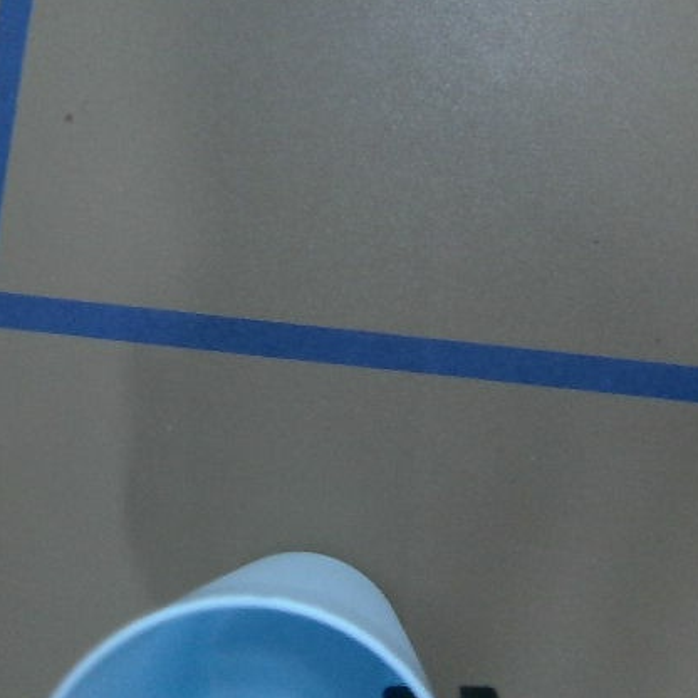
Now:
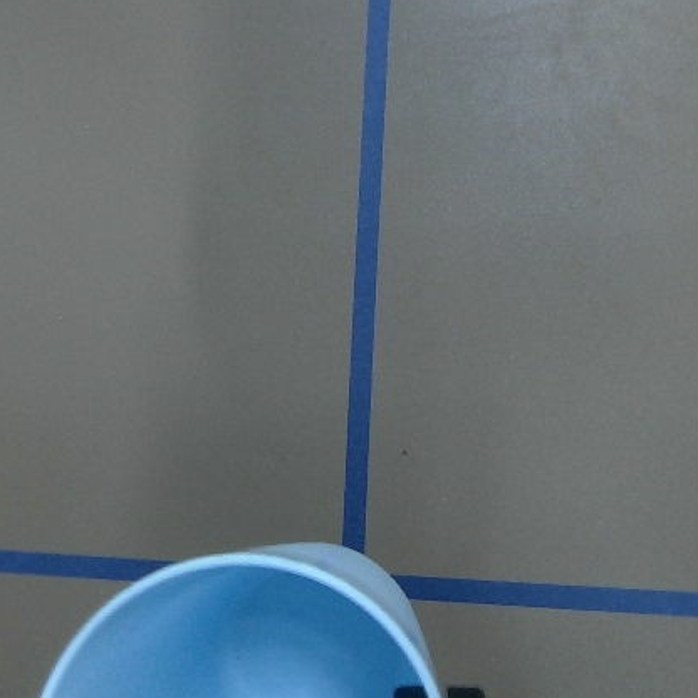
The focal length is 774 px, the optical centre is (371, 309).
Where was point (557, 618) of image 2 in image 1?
[271, 371]
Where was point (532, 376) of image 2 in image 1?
[270, 18]
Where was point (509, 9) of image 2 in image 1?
out of view
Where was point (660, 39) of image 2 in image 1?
out of view
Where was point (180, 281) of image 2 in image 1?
out of view
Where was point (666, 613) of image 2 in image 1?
[431, 371]
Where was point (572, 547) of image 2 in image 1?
[304, 270]
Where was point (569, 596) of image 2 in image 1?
[292, 340]
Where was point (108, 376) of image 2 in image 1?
out of view
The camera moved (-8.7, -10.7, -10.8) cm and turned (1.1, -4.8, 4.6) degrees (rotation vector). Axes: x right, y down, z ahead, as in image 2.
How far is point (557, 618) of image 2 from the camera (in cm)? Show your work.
In image 1: (271, 371)
Lens distortion: small
With the camera's turn undone = (271, 371) rotated by (-1.1, 4.8, -4.6) degrees = (342, 391)
Disparity in y = 391 - 618 = -227 px
Pixels from centre = 391 - 309 = 82 px
Depth = (focal length * move down - pixels from centre * move ahead) / disparity = (774 * (-10.7) - 82 * (-10.8)) / (-227) = (-8281.8 - (-885.6)) / (-227) = -7396.2 / (-227) = 32.6 cm
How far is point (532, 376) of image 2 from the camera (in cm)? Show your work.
In image 1: (270, 18)
Lens distortion: small
With the camera's turn undone = (270, 18) rotated by (-1.1, 4.8, -4.6) degrees = (314, 44)
Disparity in y = 44 - 376 = -332 px
Pixels from centre = 44 - 309 = -265 px
Depth = (focal length * move down - pixels from centre * move ahead) / disparity = (774 * (-10.7) - (-265) * (-10.8)) / (-332) = (-8281.8 - 2862) / (-332) = -11143.8 / (-332) = 33.6 cm
